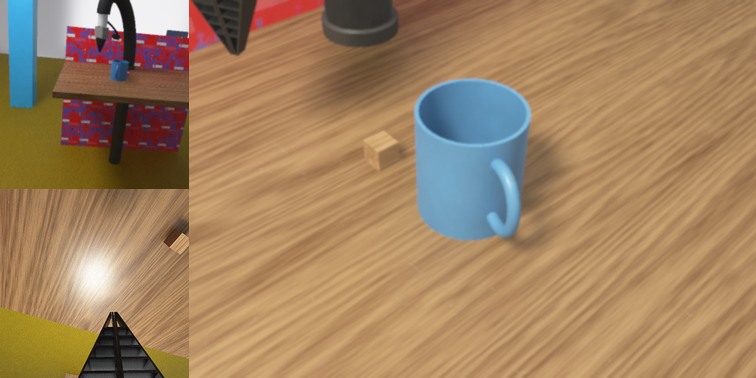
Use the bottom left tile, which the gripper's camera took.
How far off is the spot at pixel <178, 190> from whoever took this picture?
The spot at pixel <178, 190> sits about 0.148 m away.
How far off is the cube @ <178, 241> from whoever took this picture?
The cube @ <178, 241> sits about 0.163 m away.
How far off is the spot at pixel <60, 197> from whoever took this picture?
The spot at pixel <60, 197> sits about 0.163 m away.
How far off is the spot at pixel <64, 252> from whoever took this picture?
The spot at pixel <64, 252> sits about 0.208 m away.
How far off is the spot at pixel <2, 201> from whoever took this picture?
The spot at pixel <2, 201> sits about 0.170 m away.
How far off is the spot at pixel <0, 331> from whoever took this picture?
The spot at pixel <0, 331> sits about 1.742 m away.
